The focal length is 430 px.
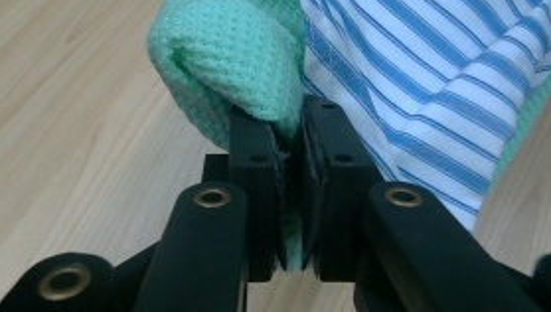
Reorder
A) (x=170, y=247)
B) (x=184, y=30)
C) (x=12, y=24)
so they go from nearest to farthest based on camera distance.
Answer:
(x=170, y=247), (x=184, y=30), (x=12, y=24)

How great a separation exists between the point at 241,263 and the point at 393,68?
0.078m

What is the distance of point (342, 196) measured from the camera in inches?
3.15

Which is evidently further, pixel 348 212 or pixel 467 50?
pixel 467 50

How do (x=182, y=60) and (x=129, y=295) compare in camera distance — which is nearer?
(x=129, y=295)

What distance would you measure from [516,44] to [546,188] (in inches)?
5.63

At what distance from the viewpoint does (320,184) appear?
0.272 ft

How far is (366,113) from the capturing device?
0.112 metres

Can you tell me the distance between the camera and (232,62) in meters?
0.093

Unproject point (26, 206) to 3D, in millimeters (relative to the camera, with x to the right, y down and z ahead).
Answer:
(-141, 29, 236)

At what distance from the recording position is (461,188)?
10.8 cm

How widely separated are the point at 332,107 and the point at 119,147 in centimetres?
18.2

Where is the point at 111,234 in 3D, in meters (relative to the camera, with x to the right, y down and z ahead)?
(-0.089, 0.042, 0.229)

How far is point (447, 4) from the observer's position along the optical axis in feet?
0.402

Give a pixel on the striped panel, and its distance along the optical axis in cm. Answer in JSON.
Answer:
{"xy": [447, 30], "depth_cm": 12.1}

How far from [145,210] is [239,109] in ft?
0.503

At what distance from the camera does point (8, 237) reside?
0.752ft

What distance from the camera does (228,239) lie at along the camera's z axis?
6.5 cm
